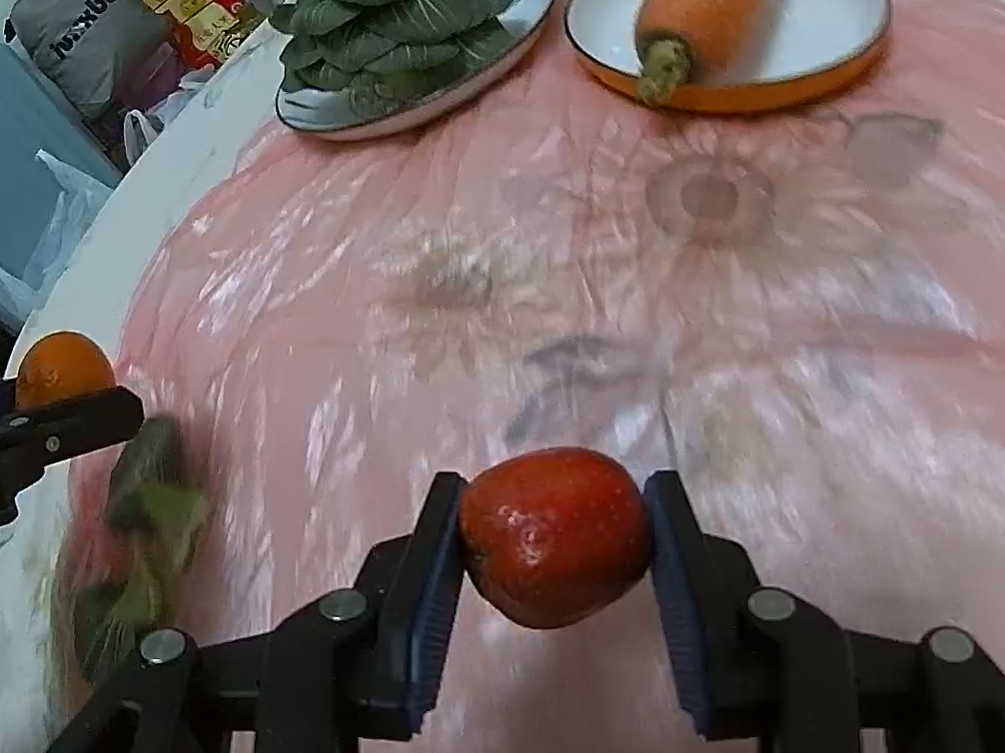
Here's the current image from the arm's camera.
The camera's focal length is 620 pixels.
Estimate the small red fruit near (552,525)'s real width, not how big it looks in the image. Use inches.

1.2 inches or so.

